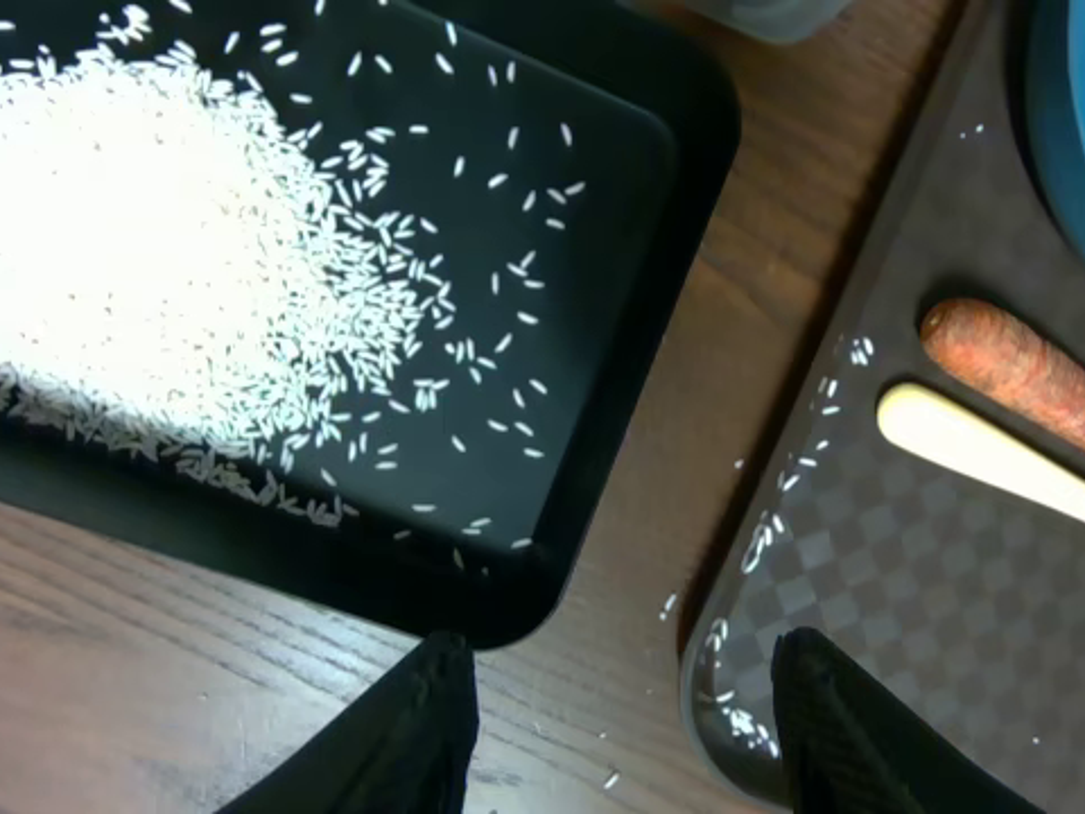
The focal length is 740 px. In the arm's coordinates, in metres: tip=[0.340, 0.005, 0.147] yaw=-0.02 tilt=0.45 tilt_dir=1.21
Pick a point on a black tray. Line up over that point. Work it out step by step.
Black tray: pixel (615, 78)
Spot straight below the gripper: (542, 490)
Error right in the picture ≈ 0.021 m
Error up in the picture ≈ 0.135 m
Picture right, in the arm's axes = (cos(yaw), sin(yaw)) = (cos(-0.02), sin(-0.02)) = (1.000, -0.020)
Picture up, in the arm's axes = (-sin(yaw), cos(yaw)) = (0.020, 1.000)
Move = error right · picture right + error up · picture up = 0.021 · (1.000, -0.020) + 0.135 · (0.020, 1.000) = (0.024, 0.135) m
New position = tip + move = (0.340, 0.005) + (0.024, 0.135) = (0.364, 0.140) m
Length of the move = √(0.024² + 0.135²) = 0.137 m
Lined up before moving (within 0.02 m)? 0.137 ≥ 0.02, so no
